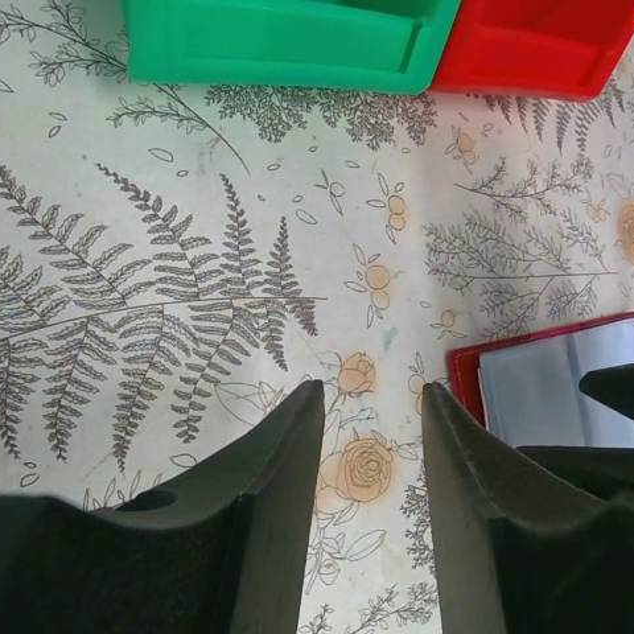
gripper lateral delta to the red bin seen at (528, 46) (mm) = right 68
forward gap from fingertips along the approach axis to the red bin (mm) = 175
